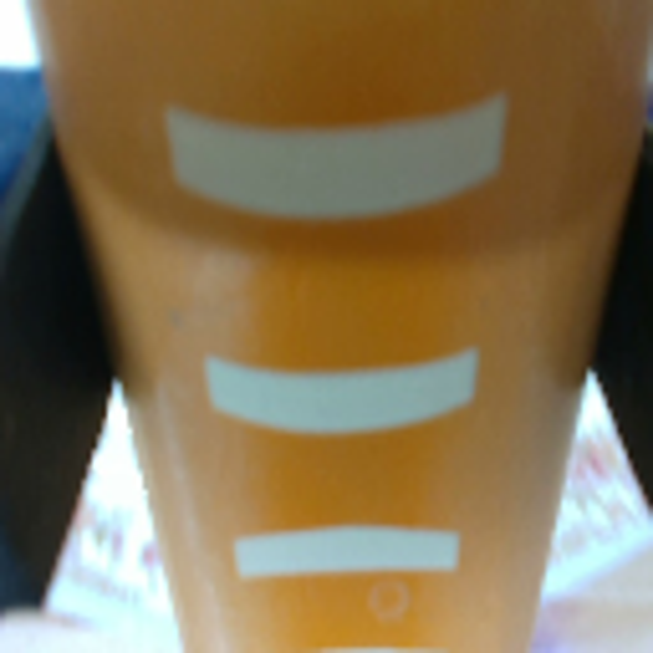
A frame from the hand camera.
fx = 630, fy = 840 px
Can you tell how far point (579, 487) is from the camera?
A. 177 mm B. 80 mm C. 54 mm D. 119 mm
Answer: A. 177 mm
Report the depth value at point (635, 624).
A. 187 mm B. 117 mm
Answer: A. 187 mm
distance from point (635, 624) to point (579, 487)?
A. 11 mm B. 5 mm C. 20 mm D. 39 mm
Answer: D. 39 mm
